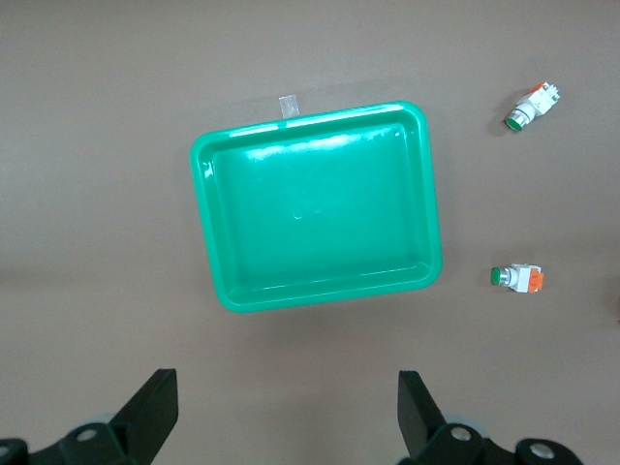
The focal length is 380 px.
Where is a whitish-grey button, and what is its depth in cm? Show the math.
Pixel: (520, 279)
Edges: (517, 264), (517, 292)
Apparent size = 292 - 264 = 28 px
Actual size ≈ 4.1 cm
Distance from the camera = focal length × actual size / apparent size = 380 × 4.1 / 28 = 55.6 cm
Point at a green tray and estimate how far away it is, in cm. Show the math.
Pixel: (205, 165)
Edges: (200, 214), (433, 182)
Apparent size = √((433 - 200)² + (214 - 182)²) = 235 px
Actual size ≈ 34.3 cm
Distance from the camera = focal length × actual size / apparent size = 380 × 34.3 / 235 = 55.5 cm
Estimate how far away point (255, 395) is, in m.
0.642
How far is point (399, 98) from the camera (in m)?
0.544
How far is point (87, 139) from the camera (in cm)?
57.0
